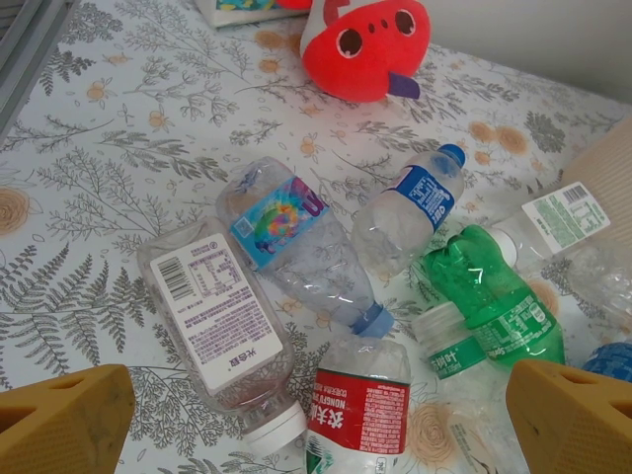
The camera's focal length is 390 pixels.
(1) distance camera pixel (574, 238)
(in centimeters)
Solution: Close to 36.2 centimeters.
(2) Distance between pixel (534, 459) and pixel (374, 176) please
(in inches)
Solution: Approximately 12.5 inches.
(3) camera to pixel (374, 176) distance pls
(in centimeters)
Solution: I'd estimate 38.3 centimeters.
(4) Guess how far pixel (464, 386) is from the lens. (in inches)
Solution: 12.1 inches or so.
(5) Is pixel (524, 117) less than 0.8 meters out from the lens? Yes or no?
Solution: yes
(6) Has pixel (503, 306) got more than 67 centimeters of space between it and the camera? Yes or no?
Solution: no
